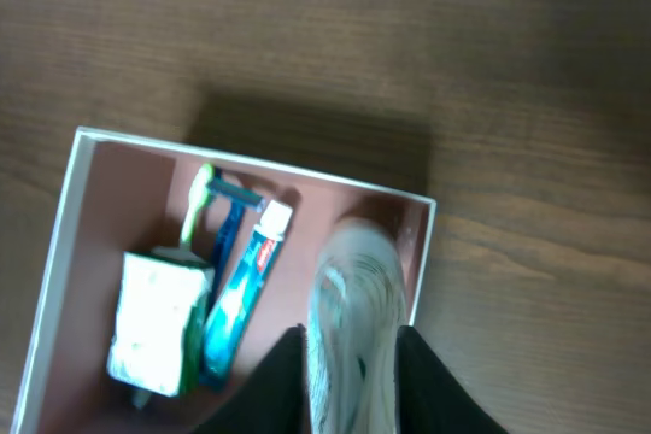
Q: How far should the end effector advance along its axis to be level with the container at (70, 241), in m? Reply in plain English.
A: Along where the gripper points, the separation between its tips and the container at (70, 241) is 0.109m.
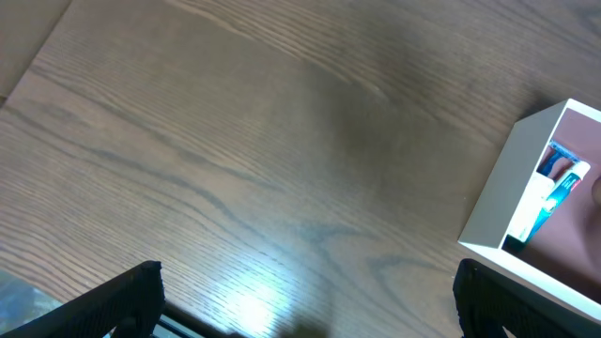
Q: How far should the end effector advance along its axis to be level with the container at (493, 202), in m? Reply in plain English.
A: Along where the gripper points, the separation between its tips and the container at (493, 202) is 0.243m.
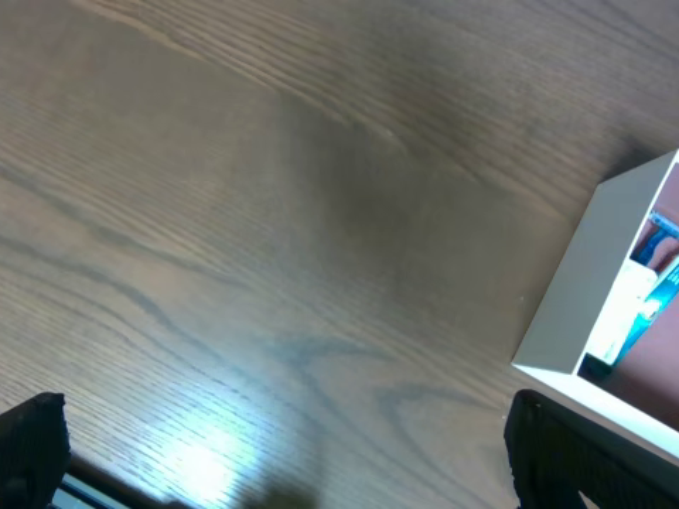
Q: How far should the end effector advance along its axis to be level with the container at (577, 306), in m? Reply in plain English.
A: Along where the gripper points, the separation between its tips and the container at (577, 306) is 0.226m.
